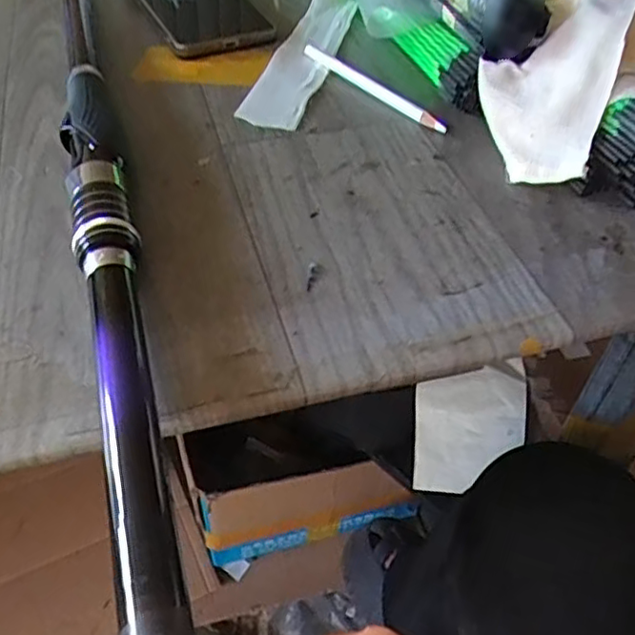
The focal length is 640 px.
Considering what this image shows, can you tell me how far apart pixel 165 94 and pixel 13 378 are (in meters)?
0.233

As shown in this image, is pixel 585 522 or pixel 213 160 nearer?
pixel 213 160

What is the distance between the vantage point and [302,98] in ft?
1.307

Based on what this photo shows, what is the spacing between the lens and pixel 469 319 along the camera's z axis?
0.912ft

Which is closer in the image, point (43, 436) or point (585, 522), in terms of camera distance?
point (43, 436)

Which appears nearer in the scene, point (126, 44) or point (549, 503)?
point (549, 503)

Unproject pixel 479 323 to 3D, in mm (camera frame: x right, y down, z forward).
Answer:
(70, 3, 276)

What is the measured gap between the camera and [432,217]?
1.072 ft

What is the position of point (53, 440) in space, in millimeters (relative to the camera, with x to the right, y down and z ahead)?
(-97, 45, 236)

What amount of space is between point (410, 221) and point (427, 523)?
1.477 ft

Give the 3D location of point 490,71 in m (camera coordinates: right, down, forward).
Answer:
(0.099, -0.140, 0.366)

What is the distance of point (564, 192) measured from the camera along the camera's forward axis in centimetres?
34.2

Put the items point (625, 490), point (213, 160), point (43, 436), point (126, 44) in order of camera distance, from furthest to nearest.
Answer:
point (126, 44)
point (625, 490)
point (213, 160)
point (43, 436)

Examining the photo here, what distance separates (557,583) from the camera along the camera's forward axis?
407mm

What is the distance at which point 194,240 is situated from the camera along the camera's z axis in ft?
1.031

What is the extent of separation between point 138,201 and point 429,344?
0.167 m

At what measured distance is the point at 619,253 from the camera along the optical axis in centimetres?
31.5

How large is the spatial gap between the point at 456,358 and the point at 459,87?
19.7 cm

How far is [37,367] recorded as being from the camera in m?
0.259

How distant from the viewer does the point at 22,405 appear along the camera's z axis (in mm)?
245

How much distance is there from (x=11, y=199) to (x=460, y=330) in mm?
238

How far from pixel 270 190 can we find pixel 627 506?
0.292 m

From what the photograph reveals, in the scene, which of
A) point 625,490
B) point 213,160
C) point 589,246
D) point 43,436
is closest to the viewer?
point 43,436
